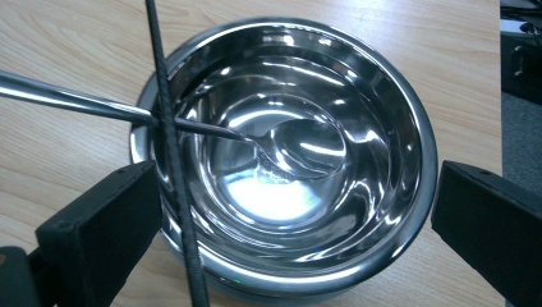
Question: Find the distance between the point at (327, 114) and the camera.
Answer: Approx. 0.168 metres

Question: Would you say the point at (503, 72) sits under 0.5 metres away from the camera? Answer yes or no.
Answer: No

